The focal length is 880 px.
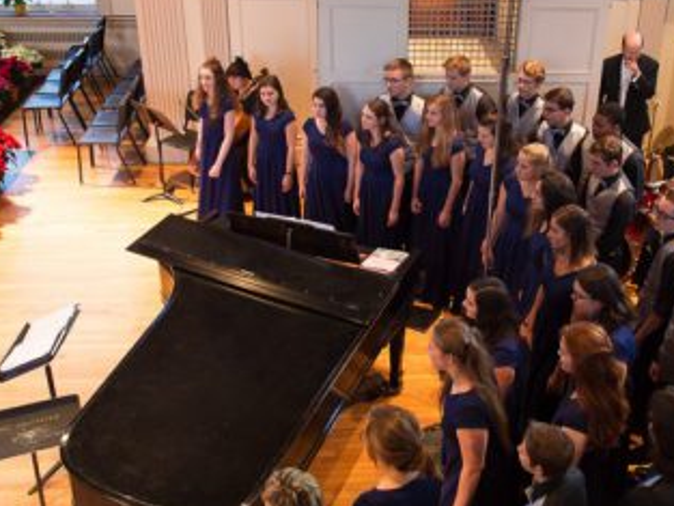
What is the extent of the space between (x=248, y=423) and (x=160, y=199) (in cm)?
432

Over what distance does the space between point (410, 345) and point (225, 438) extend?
232 cm

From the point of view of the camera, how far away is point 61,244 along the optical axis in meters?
6.61

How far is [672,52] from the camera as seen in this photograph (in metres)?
7.23

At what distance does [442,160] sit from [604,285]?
1.99 metres

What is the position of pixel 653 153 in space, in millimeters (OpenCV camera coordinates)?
(2628, -823, 7116)

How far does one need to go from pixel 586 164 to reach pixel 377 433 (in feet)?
8.97

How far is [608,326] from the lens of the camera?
330 cm

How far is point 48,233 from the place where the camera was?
22.2 ft

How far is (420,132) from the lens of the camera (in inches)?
204

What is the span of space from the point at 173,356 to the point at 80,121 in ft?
19.3

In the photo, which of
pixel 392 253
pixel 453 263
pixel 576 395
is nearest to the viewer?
pixel 576 395

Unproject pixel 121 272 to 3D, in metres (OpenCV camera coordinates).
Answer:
(-1.49, 0.13, 6.20)

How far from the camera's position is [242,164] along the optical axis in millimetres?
6268

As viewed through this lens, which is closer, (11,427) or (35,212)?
(11,427)

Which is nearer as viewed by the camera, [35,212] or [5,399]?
[5,399]

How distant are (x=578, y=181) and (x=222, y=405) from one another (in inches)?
105

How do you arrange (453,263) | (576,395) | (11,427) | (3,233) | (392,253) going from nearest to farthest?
(576,395)
(11,427)
(392,253)
(453,263)
(3,233)

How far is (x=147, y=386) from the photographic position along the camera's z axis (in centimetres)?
348

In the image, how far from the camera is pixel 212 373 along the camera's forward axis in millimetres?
3546

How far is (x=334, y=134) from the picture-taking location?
18.0 feet

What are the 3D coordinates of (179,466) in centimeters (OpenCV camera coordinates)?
(-54, 74, 308)

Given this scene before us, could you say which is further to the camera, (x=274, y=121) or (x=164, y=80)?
(x=164, y=80)
